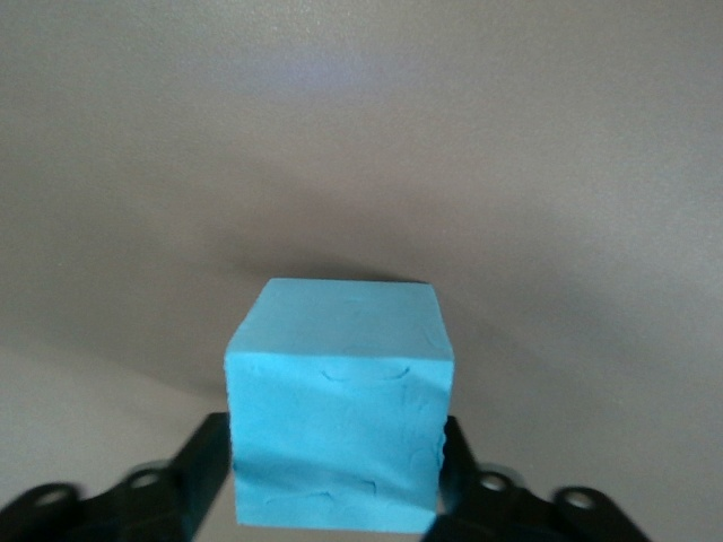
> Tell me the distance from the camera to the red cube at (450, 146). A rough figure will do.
I don't see any red cube in this image.
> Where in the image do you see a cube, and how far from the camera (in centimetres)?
(337, 421), 12 centimetres
